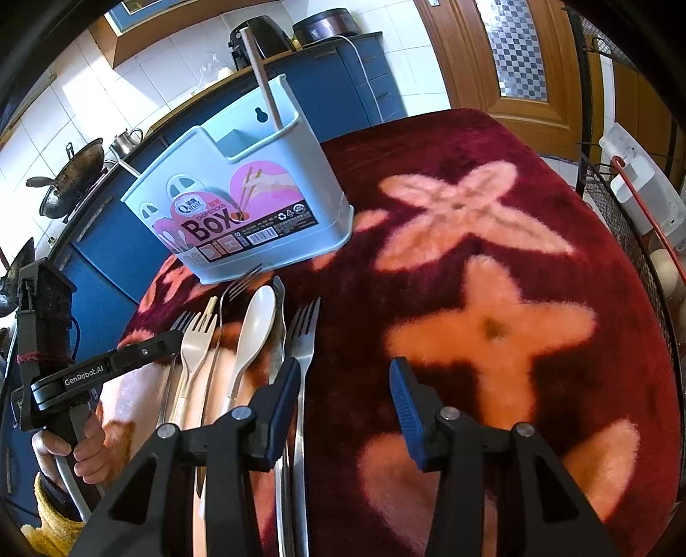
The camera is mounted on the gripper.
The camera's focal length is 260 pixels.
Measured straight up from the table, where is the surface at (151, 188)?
About 11.9 cm
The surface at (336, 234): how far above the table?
About 0.0 cm
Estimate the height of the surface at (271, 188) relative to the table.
About 6.3 cm
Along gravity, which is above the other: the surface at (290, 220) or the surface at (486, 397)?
The surface at (290, 220)
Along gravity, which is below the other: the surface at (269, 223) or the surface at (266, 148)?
The surface at (269, 223)
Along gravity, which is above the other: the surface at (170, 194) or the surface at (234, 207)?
The surface at (170, 194)
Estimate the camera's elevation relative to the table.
About 12.0 cm
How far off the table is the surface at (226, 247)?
About 3.2 cm
